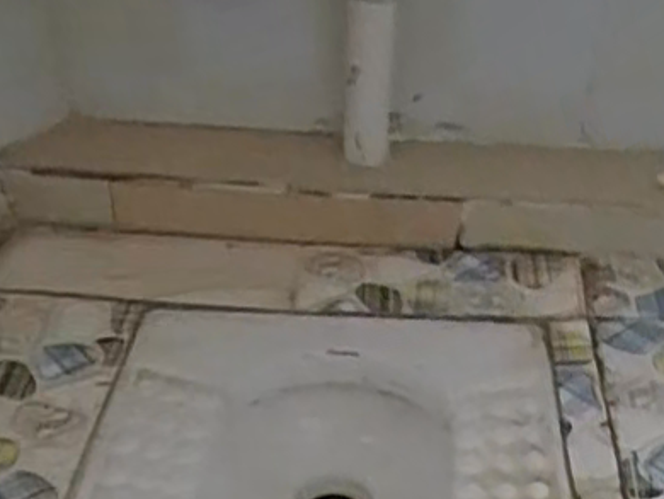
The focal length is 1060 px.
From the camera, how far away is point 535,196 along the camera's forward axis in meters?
1.188

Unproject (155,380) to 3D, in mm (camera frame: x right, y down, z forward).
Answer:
(-160, 119, 982)

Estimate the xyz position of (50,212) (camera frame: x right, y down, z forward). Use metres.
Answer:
(-0.308, -0.041, 1.184)

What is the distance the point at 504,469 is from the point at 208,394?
0.906 ft

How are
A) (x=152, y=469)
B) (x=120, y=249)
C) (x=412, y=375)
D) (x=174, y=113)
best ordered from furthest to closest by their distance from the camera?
(x=174, y=113)
(x=120, y=249)
(x=412, y=375)
(x=152, y=469)

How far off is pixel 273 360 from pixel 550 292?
1.038 ft

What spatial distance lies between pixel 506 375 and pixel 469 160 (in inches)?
13.07

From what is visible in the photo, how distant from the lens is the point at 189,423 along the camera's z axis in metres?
0.941

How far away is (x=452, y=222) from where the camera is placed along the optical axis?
3.971 ft

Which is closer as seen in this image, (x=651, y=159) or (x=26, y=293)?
(x=26, y=293)

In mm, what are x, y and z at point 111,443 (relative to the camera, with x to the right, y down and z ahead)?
(-187, 165, 922)

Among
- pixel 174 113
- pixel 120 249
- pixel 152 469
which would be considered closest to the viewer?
pixel 152 469

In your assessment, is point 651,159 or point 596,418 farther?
point 651,159

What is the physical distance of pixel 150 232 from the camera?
118.2 centimetres

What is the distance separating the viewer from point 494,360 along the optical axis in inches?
40.80

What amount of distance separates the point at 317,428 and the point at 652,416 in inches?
12.56

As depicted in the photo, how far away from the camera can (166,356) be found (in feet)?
3.422

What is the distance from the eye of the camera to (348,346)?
1061 millimetres

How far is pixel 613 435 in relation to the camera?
3.080 ft

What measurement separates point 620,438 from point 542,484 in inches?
3.87

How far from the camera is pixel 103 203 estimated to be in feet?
3.814

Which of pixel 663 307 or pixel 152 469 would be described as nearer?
pixel 152 469

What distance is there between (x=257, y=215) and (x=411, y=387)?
0.277 m
